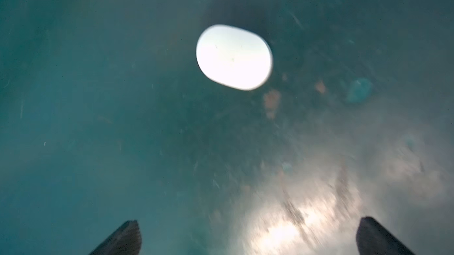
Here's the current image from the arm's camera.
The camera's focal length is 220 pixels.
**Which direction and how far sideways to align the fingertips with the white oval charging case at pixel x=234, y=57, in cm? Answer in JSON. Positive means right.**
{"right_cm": -0.4}

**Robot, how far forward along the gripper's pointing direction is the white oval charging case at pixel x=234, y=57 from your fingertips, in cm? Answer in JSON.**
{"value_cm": 9.8}

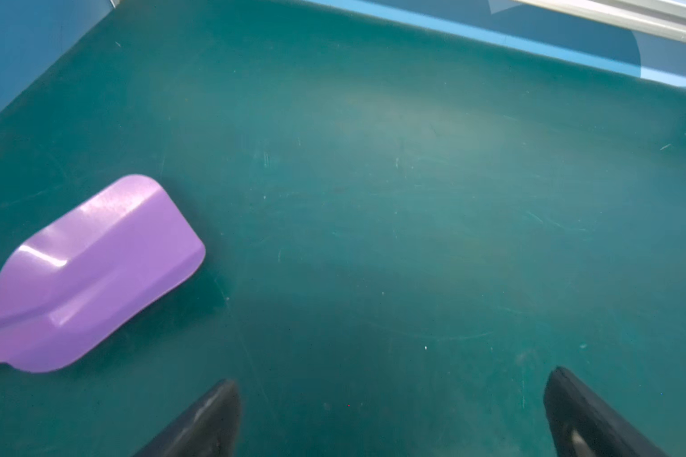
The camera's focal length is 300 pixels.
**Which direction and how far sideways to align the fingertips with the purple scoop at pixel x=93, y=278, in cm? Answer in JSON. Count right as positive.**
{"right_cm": -13.6}

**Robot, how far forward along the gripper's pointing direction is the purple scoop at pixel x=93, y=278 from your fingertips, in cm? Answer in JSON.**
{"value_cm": 5.6}

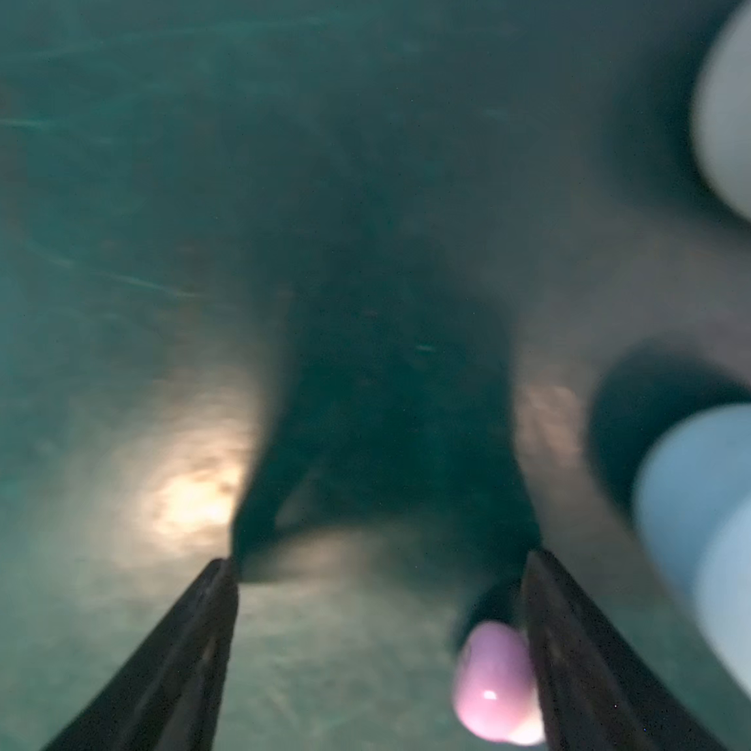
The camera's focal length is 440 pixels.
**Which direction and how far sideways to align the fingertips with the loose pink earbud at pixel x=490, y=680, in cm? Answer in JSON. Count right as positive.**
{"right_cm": 2.7}

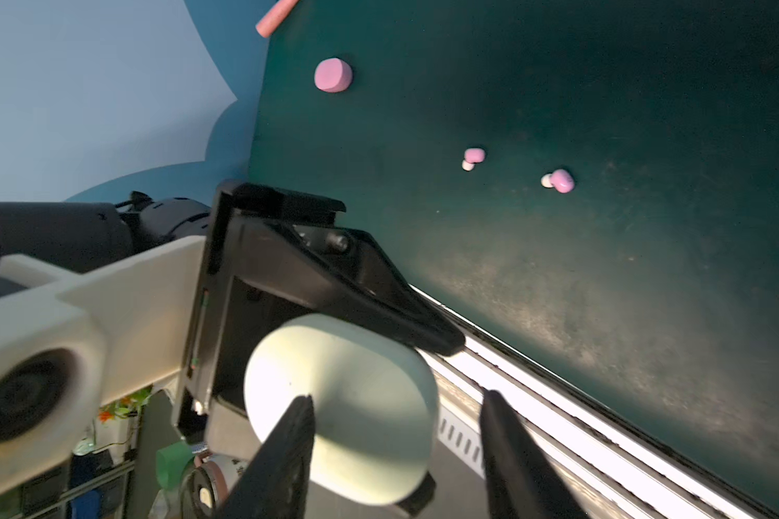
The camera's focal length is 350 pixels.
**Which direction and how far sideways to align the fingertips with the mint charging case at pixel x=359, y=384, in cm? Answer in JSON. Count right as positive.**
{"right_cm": -0.6}

